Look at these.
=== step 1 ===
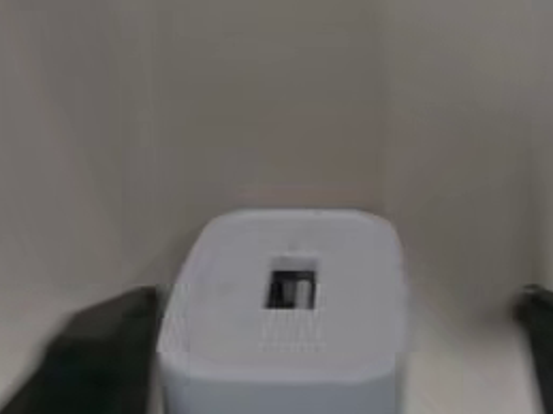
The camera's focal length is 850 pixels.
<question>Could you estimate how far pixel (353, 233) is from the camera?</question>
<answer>9.7 cm</answer>
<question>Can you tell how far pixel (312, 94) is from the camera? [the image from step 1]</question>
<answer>9.8 cm</answer>
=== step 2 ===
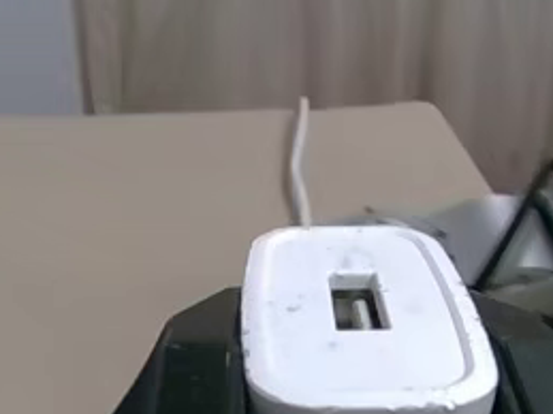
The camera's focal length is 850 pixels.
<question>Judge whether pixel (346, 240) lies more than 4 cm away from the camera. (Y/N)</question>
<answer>Y</answer>
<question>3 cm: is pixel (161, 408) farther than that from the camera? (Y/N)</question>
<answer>Y</answer>
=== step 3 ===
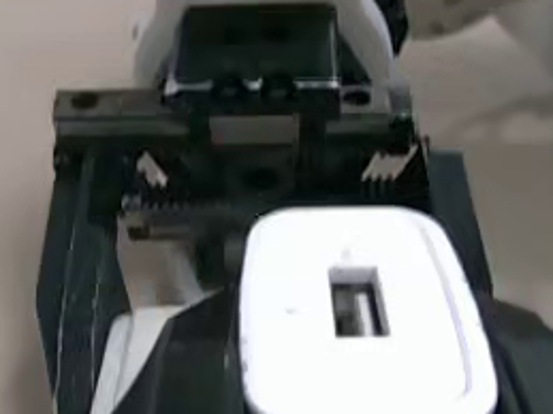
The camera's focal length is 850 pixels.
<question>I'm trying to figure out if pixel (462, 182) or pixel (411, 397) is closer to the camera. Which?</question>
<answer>pixel (411, 397)</answer>
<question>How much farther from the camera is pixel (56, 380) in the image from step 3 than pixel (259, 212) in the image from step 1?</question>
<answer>4.7 cm</answer>
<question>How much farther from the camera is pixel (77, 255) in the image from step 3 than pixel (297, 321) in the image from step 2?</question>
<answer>8.8 cm</answer>
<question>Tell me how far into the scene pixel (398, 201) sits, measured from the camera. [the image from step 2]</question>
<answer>58.8 cm</answer>
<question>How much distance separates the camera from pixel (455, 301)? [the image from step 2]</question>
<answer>8.1 cm</answer>
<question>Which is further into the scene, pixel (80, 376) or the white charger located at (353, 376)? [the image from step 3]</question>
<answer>pixel (80, 376)</answer>
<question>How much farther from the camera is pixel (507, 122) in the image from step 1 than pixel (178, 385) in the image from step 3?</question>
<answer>2.3 cm</answer>
